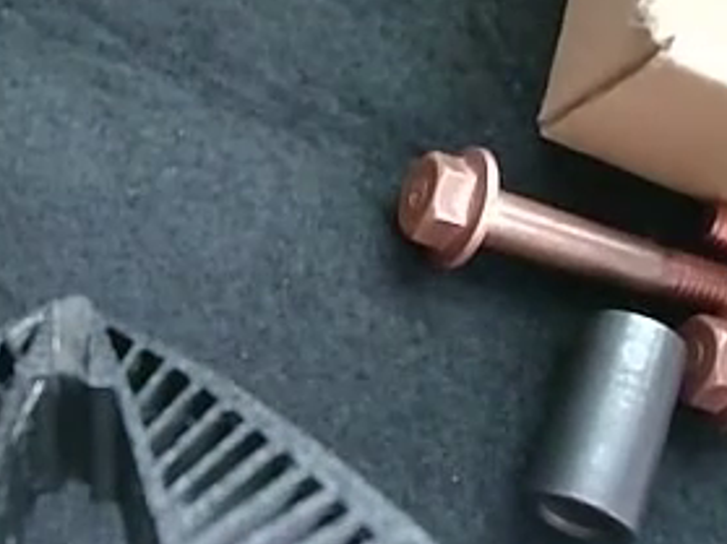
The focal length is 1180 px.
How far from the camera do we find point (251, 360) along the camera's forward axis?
18.1cm

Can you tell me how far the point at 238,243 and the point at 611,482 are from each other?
6.4cm

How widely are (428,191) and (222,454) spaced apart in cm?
9.0

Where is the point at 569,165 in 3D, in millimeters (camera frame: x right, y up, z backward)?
(36, 19, -217)

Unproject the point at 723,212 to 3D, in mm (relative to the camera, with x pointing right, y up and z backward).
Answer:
(61, 11, -215)

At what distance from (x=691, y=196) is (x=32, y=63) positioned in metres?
0.117

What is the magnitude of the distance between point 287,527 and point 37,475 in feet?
0.098

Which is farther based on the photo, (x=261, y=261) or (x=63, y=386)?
(x=261, y=261)

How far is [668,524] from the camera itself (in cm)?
20.0

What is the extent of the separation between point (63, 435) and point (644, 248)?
0.376ft

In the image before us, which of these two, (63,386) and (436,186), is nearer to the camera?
(63,386)

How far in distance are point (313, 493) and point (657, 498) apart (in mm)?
110

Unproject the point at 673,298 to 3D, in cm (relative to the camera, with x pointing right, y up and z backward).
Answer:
(5.0, -0.4, -20.5)

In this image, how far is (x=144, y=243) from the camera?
18.0cm

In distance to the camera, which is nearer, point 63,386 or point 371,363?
point 63,386

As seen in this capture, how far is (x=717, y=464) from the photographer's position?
0.681 ft

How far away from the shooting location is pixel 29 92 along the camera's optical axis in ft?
0.596

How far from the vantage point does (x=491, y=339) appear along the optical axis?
0.198 m

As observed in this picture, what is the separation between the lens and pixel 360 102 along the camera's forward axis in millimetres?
205

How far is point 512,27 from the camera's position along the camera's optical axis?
8.82 inches

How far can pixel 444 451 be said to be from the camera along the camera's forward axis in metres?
0.189
